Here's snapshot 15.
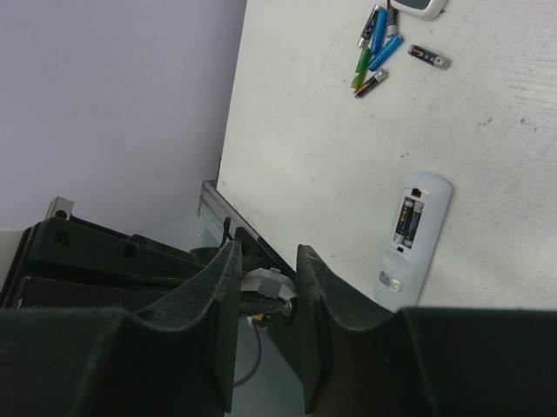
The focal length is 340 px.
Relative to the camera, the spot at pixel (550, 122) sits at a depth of 24 cm.
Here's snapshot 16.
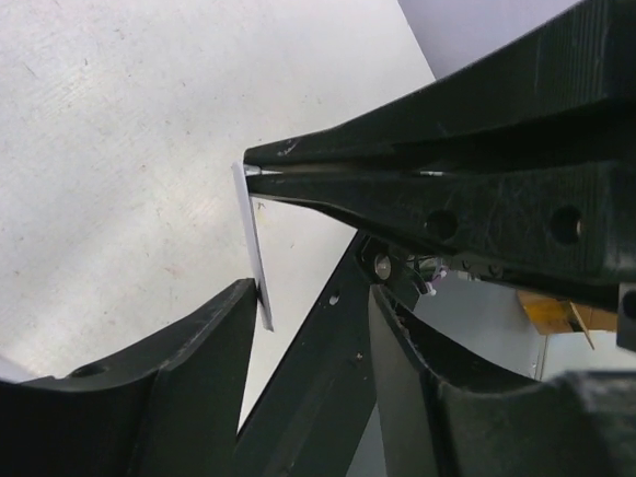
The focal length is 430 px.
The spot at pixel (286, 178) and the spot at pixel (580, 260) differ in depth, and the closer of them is the spot at pixel (580, 260).
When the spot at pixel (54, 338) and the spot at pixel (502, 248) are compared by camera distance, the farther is the spot at pixel (54, 338).
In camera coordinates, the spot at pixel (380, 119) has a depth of 12 cm.
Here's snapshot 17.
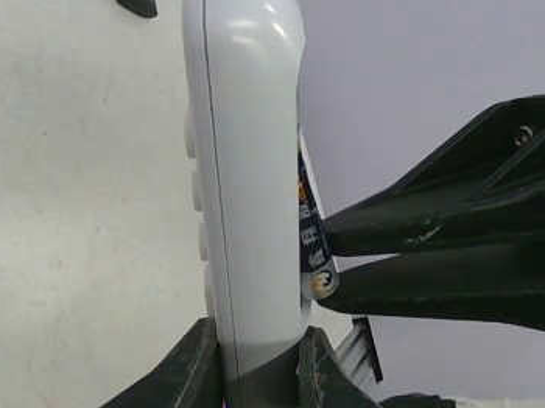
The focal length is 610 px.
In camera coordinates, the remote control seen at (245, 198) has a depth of 11 cm.
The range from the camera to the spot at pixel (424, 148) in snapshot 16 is 12 cm.
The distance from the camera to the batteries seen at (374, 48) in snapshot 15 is 36 cm.
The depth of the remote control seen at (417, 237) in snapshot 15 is 31 cm.
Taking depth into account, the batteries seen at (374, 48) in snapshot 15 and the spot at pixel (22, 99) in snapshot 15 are 54 cm apart.
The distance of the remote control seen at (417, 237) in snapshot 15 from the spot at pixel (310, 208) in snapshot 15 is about 18 cm.
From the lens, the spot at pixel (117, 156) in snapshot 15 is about 65 cm away.
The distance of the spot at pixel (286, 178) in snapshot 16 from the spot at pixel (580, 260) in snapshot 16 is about 9 cm.
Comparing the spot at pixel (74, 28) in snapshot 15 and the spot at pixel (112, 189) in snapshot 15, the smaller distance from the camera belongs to the spot at pixel (74, 28) in snapshot 15.
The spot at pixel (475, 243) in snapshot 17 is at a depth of 13 cm.
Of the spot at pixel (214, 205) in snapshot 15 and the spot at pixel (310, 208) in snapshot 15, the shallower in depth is the spot at pixel (310, 208) in snapshot 15.
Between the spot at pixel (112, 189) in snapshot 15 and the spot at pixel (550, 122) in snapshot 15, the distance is 68 cm.
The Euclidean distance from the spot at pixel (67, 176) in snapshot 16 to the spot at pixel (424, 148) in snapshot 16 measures 24 cm.
